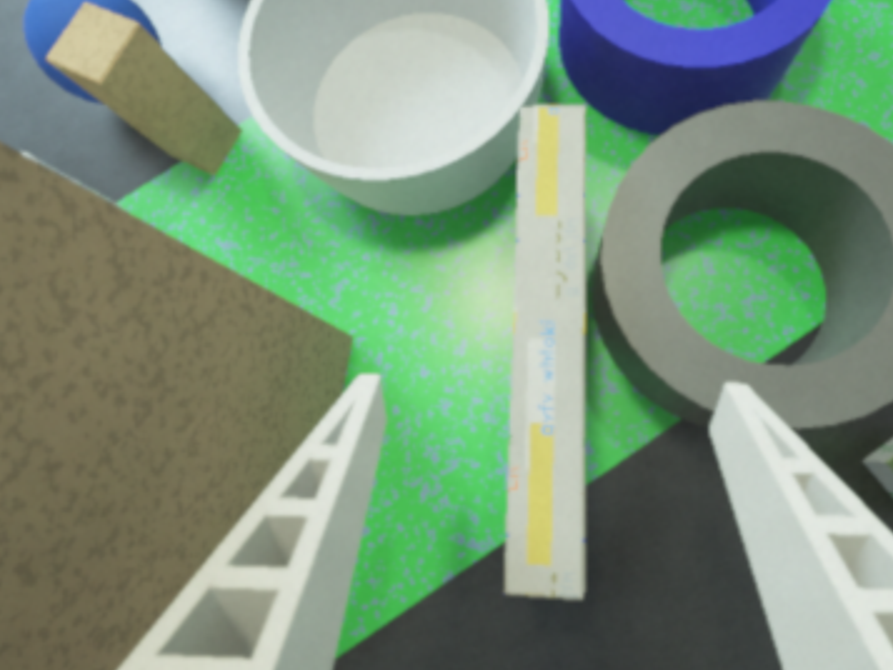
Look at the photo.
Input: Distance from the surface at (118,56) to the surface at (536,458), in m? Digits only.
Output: 0.207
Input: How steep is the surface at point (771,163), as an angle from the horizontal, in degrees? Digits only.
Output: 89
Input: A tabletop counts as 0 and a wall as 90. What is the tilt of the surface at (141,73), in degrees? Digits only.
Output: 90
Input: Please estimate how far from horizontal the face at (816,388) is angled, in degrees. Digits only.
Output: 0
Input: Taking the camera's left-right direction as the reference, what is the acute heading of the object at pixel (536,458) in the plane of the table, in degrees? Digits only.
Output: 87
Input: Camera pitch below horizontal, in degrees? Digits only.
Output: 75
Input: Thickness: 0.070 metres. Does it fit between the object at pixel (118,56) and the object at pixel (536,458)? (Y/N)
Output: Y
